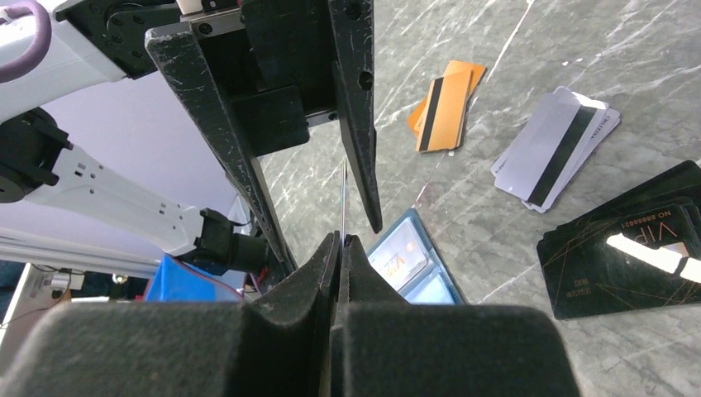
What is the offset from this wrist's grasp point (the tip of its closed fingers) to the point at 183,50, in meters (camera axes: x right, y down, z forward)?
(-0.068, -0.080, 0.001)

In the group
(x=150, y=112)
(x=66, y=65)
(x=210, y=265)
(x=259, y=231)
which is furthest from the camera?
(x=150, y=112)

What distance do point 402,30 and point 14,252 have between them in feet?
2.741

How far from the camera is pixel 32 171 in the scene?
356mm

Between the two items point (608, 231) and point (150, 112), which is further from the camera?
point (150, 112)

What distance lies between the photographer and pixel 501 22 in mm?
356

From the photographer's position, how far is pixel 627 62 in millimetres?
251

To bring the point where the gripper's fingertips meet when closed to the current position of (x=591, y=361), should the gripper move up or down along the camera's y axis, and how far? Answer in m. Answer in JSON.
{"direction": "down", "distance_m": 0.083}

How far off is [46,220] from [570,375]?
94.9 centimetres

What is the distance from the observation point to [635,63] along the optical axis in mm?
247

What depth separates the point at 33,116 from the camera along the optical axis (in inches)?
14.41

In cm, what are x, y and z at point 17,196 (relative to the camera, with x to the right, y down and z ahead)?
(-34.0, 0.0, 35.5)

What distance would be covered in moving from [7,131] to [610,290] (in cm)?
52.3

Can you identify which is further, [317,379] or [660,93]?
[660,93]

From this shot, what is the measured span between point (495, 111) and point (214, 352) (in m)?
0.344

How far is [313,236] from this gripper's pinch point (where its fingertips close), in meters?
0.391

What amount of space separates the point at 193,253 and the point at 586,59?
52.0 centimetres

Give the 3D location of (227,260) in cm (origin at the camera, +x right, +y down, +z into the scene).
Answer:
(-20.4, 10.1, 56.4)

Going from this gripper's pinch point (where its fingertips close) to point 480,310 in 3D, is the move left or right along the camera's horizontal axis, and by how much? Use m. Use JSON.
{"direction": "right", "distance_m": 0.017}

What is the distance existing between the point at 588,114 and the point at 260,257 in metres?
0.504

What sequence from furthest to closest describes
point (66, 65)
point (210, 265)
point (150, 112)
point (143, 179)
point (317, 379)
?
point (143, 179) → point (150, 112) → point (210, 265) → point (66, 65) → point (317, 379)

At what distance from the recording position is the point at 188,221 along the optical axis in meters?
0.513

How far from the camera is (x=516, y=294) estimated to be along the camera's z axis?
26.8 cm

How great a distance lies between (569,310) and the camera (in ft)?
0.762

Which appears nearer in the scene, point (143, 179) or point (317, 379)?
point (317, 379)

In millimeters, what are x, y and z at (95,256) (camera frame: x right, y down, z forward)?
(-573, 131, 778)

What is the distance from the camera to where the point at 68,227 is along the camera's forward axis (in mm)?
745
